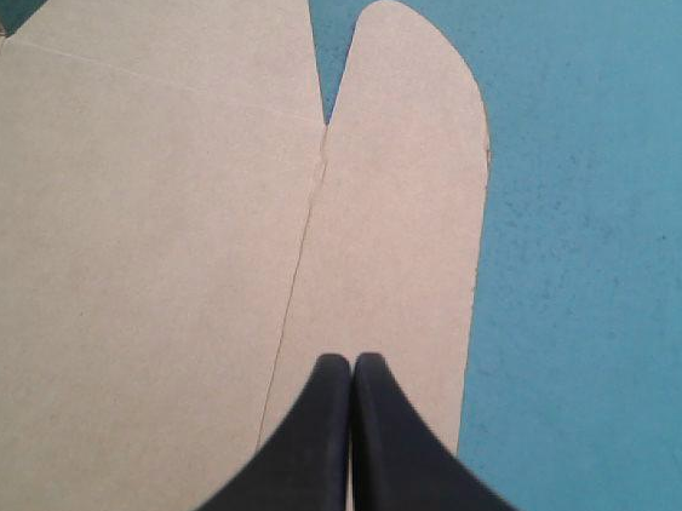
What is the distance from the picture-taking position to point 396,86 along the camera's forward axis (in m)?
0.365

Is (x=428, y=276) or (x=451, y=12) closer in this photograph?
(x=428, y=276)

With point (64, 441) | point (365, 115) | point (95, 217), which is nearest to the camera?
point (64, 441)

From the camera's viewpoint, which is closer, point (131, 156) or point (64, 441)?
point (64, 441)

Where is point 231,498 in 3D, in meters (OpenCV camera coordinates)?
(-0.013, 0.029, 0.072)

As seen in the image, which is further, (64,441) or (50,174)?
(50,174)

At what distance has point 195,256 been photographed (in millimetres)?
321

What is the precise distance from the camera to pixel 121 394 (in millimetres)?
297

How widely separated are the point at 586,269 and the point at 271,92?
210 millimetres

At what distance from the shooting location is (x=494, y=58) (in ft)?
1.241

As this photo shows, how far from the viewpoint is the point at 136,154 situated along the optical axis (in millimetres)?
333

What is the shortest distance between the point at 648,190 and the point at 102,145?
1.052 ft

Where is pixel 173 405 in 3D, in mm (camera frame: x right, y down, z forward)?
(-82, 74, 298)

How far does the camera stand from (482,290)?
13.18 inches

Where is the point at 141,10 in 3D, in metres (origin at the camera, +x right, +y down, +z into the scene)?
(-0.119, -0.147, 0.357)

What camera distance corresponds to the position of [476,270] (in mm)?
339

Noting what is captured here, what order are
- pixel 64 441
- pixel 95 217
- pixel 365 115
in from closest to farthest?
pixel 64 441
pixel 95 217
pixel 365 115

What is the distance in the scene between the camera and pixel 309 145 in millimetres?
348

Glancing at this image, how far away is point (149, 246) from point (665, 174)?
0.308m

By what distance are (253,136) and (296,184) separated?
38 mm

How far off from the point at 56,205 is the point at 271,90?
0.136 meters

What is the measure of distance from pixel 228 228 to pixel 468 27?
202 millimetres

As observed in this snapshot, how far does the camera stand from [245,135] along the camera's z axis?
345 mm
